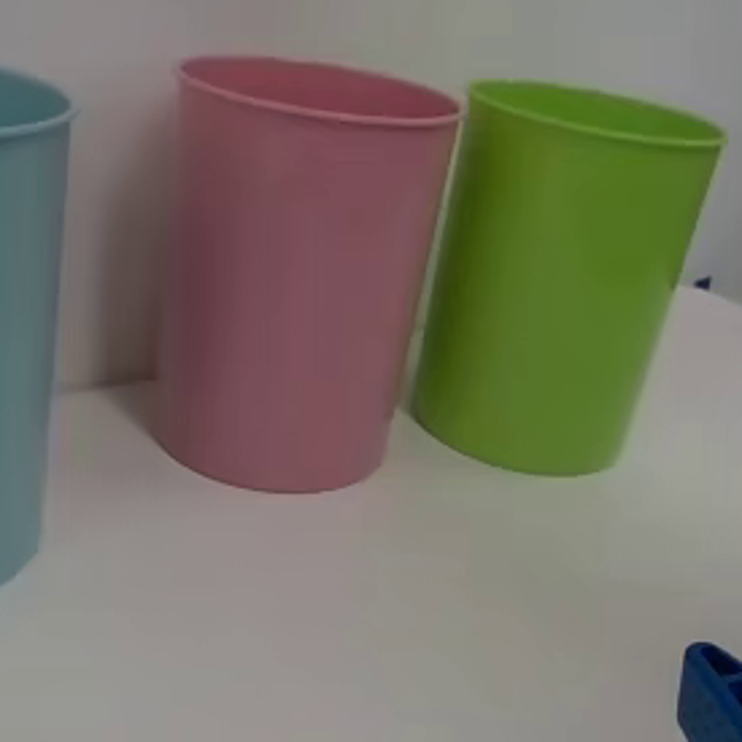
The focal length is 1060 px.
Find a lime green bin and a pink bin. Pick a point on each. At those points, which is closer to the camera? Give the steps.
Lime green bin: at (559, 263), depth ≈ 62.7 cm
Pink bin: at (303, 233), depth ≈ 55.3 cm
Comparison: 55.3 < 62.7
Closer: pink bin
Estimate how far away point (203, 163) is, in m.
0.561
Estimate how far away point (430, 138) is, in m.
0.550
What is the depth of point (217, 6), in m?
0.637
